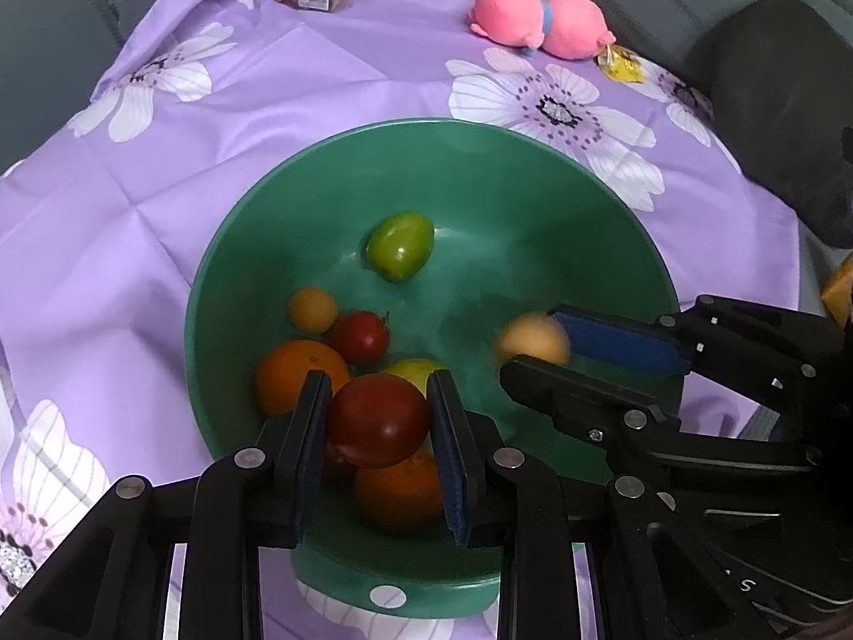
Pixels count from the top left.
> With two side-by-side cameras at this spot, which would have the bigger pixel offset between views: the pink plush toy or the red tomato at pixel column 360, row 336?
the red tomato
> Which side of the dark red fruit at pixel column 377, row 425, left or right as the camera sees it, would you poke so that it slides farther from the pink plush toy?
right
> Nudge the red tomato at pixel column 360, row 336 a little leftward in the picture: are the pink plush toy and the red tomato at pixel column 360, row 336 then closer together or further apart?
further apart
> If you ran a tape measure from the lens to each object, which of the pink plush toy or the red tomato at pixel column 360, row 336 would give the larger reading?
the pink plush toy
